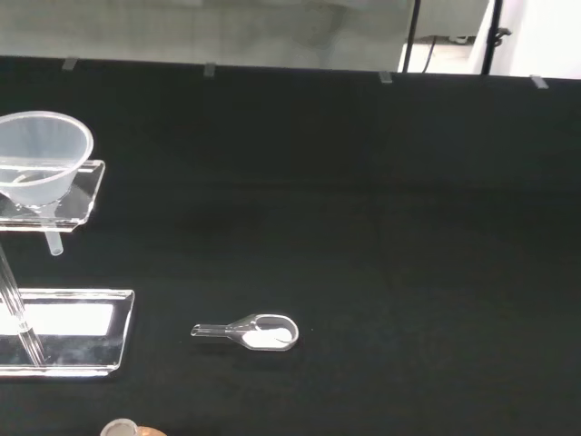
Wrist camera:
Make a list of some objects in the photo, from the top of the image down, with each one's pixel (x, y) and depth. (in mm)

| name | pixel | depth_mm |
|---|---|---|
| white plastic funnel | [42, 153] | 449 |
| clear acrylic stand | [64, 332] | 550 |
| clear glass flask | [276, 332] | 562 |

